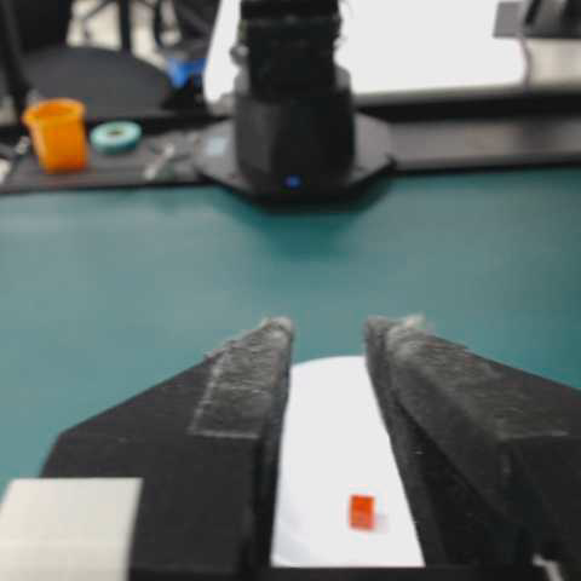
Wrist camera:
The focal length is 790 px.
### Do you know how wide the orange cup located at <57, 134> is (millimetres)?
Roughly 55 mm

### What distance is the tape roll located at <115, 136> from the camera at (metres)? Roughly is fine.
Roughly 0.86 m

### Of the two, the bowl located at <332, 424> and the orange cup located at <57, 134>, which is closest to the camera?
The bowl

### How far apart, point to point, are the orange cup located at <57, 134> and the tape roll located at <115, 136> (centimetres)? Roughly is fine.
Roughly 9 cm

